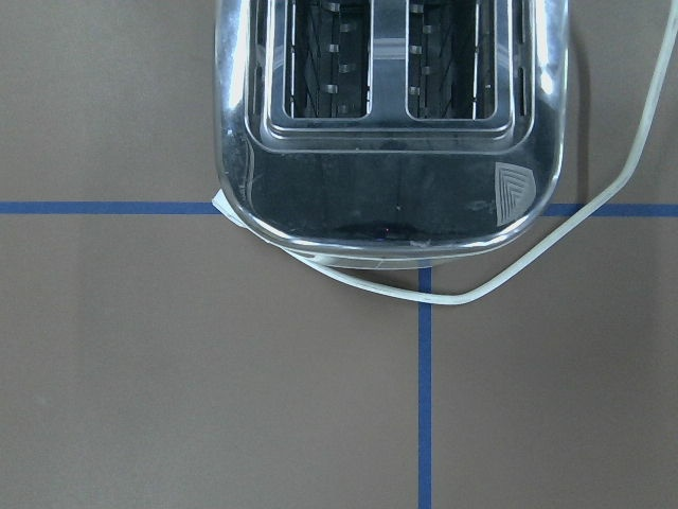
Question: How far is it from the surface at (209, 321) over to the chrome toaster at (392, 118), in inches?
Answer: 10.0 inches

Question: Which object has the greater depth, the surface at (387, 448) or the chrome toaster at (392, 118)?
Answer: the surface at (387, 448)

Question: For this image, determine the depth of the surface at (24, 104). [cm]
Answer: 42.0 centimetres

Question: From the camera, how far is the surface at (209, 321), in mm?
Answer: 400 millimetres

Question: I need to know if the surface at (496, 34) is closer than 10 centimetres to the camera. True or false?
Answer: false

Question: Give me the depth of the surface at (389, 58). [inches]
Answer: 8.7 inches

